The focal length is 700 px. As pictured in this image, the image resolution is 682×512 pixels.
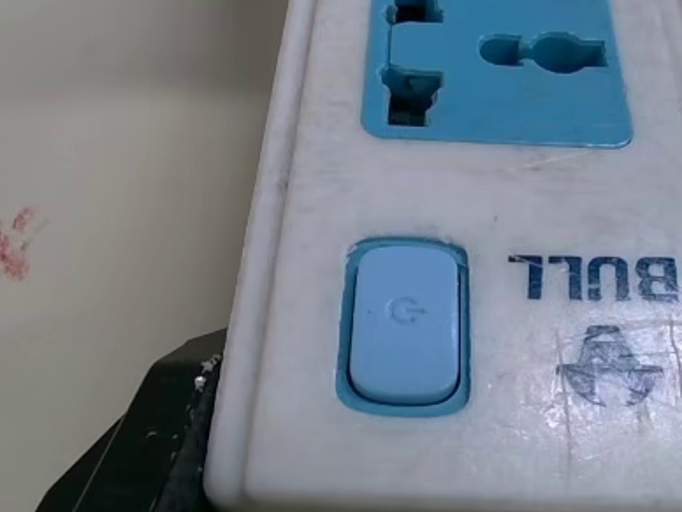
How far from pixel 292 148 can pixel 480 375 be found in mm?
37

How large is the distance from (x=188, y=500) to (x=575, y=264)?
46mm

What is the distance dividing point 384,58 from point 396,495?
5.6 centimetres

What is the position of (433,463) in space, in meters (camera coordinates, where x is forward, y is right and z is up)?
(0.063, 0.009, -0.019)

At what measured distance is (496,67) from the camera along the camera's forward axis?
0.295ft

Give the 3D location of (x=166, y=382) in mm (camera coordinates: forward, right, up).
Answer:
(75, -18, -13)

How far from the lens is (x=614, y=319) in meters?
0.069

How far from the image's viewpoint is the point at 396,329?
0.228ft

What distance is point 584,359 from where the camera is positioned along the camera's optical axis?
6.7 cm

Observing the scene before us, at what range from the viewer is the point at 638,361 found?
6.7 cm

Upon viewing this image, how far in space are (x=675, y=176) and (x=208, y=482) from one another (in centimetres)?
6.2

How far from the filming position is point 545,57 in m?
0.095

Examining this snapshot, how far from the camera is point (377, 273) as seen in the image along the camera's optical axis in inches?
2.88

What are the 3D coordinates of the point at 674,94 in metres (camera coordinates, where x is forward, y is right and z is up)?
(0.086, 0.043, 0.021)

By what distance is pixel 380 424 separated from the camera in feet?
0.214

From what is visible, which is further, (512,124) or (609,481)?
(512,124)

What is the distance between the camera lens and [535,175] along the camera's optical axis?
3.14 inches

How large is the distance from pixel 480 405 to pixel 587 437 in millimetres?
11
